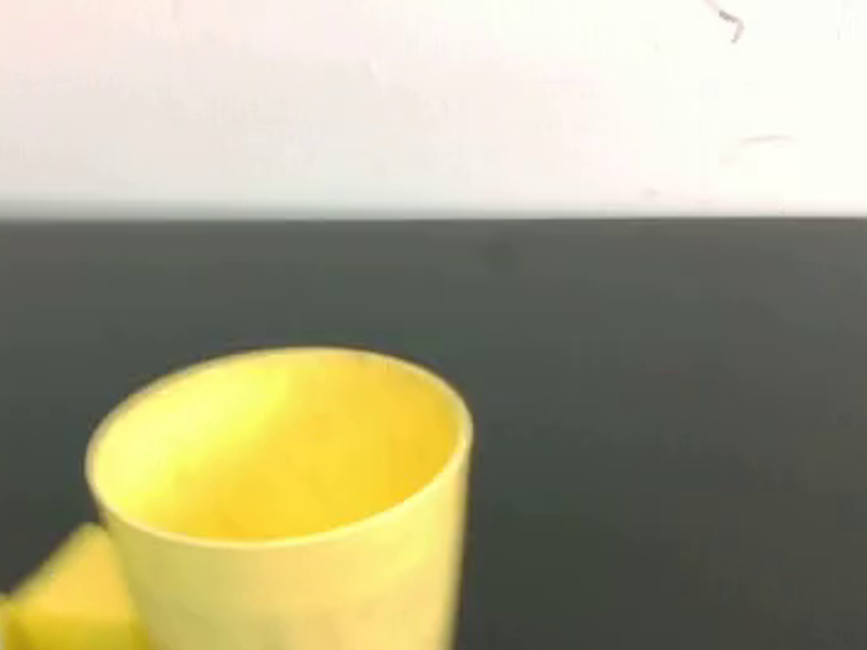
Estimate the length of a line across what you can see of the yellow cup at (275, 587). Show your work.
Actual span ≈ 6.4 cm
Edge pixels: (146, 632), (461, 524)
Apparent span = √((461 - 146)² + (632 - 524)²) = 333 px
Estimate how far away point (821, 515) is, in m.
0.39
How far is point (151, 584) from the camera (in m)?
0.28
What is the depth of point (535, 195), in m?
0.59
